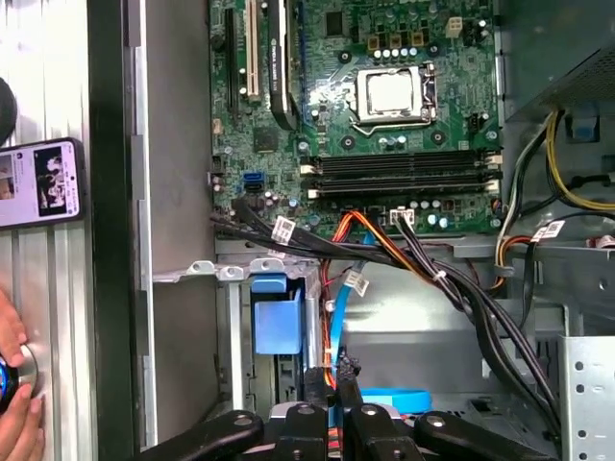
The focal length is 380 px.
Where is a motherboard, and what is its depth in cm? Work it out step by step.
Position in the image: (353, 105)
Opposite edges: (212, 118), (498, 118)
Apparent size = 498 - 212 = 286 px
True size ≈ 24.2 cm
Depth = focal length · true size / apparent size = 380 · 24.2 / 286 = 32.2 cm
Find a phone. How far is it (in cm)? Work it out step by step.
Position in the image: (41, 172)
Opposite edges: (41, 141), (41, 224)
Apparent size = 224 - 141 = 83 px
True size ≈ 7.9 cm
Depth = focal length · true size / apparent size = 380 · 7.9 / 83 = 36.2 cm
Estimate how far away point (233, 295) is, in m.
0.19
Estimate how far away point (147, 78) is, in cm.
18.7
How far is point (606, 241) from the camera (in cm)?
24.7
